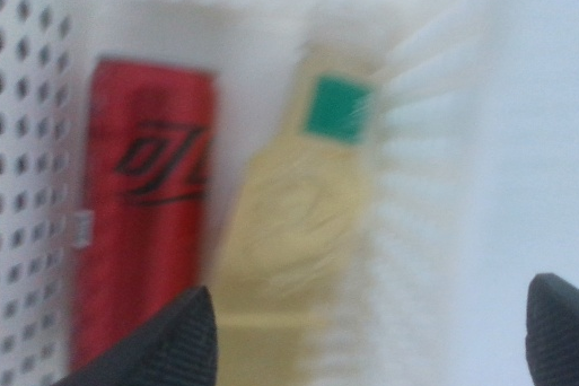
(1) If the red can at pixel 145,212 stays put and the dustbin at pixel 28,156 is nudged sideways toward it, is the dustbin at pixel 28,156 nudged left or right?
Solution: right
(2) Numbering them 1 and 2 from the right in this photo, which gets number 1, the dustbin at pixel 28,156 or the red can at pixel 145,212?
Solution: the red can
